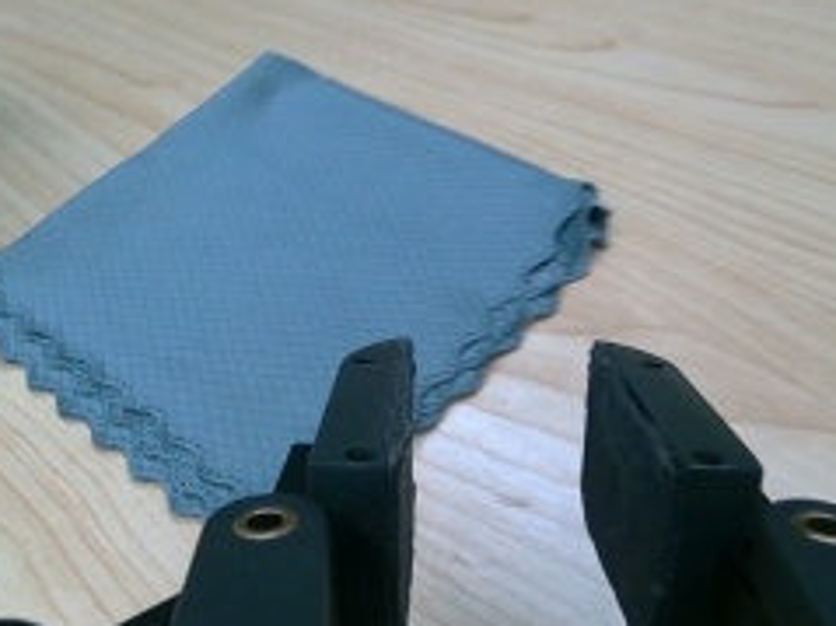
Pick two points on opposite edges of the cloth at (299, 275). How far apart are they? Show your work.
Actual size ≈ 12.5 cm
Endpoints: (92, 430), (476, 144)
Size in the image = √((476 - 92)² + (430 - 144)²) = 479 px
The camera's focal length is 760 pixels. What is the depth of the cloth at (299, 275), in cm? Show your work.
Distance = focal length × actual size / size in the image = 760 × 12.5 / 479 = 19.8 cm
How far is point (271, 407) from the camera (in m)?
0.167
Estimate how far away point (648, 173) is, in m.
0.204
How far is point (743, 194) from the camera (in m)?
0.195
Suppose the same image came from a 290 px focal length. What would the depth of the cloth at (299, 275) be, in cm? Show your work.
Distance = focal length × actual size / size in the image = 290 × 12.5 / 479 = 7.6 cm
